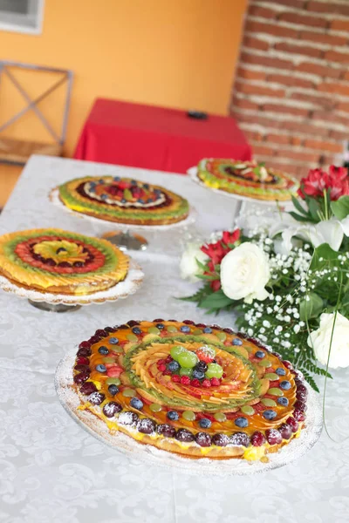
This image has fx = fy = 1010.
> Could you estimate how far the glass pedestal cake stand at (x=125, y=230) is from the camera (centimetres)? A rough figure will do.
about 218 centimetres
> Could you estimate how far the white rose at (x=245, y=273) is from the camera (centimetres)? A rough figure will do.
about 174 centimetres
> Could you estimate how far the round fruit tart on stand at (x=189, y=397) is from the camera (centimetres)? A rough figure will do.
about 144 centimetres
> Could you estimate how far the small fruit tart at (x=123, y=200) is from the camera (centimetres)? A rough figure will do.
about 211 centimetres
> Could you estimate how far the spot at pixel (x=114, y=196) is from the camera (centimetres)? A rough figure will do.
about 213 centimetres
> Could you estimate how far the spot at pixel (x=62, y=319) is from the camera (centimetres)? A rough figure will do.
about 175 centimetres
